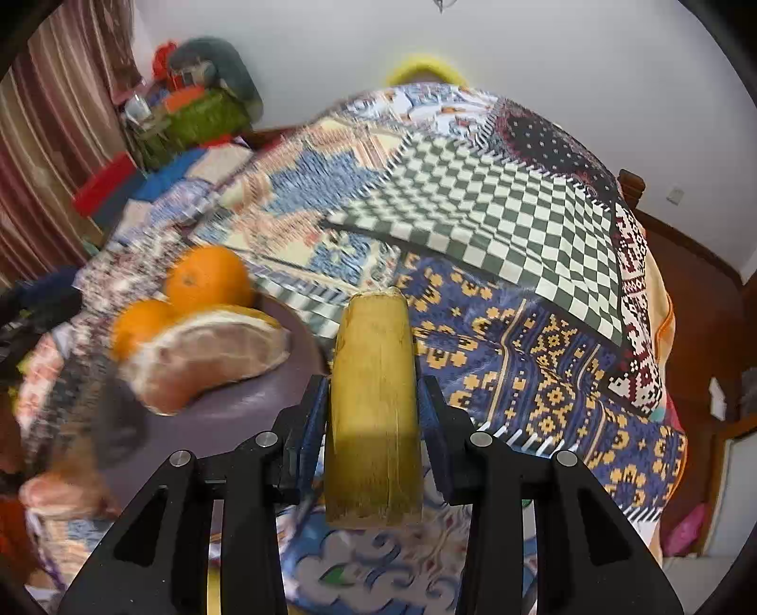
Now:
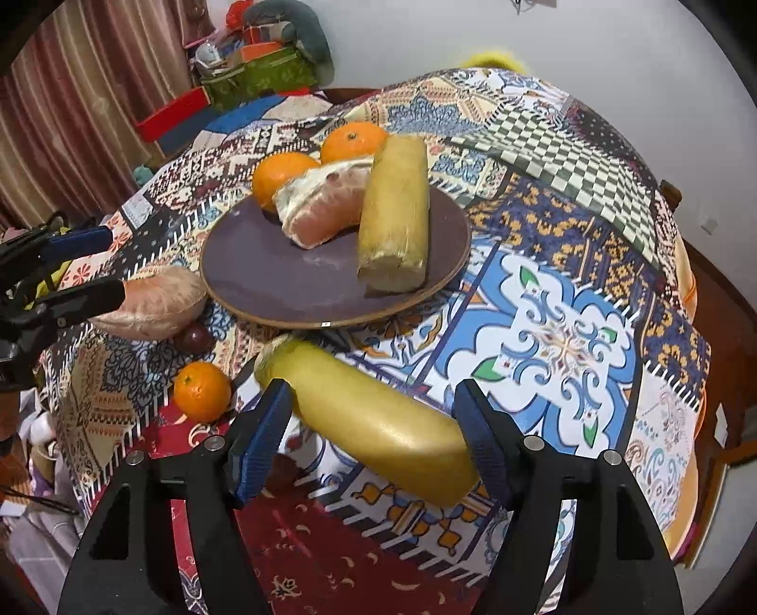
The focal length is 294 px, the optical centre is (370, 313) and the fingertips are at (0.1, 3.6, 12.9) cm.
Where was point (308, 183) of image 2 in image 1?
[146, 360]
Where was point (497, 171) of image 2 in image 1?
[387, 257]
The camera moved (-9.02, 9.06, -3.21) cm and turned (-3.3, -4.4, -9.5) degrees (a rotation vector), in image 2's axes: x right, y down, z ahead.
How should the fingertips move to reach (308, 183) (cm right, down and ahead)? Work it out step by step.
Same point in image 1: (146, 360)
Lens distortion: too large to triangulate
Estimated depth ≈ 18.7 cm
Right of the camera ≈ -4.3 cm
Down from the camera ≈ -9.0 cm
Offset = (right, down, depth) − fingertips = (-4.3, -9.0, 18.7) − (0.1, 3.6, 12.9) = (-4.4, -12.6, 5.8) cm
Would closing now pinch that exact spot? no
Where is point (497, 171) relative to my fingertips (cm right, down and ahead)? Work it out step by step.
Same point in image 1: (387, 257)
Lens distortion: too large to triangulate
Estimated depth ≈ 24.9 cm
Right of the camera ≈ 12.8 cm
Down from the camera ≈ -14.2 cm
Offset = (right, down, depth) − fingertips = (12.8, -14.2, 24.9) − (0.1, 3.6, 12.9) = (12.7, -17.8, 12.0) cm
Would closing now pinch that exact spot? no
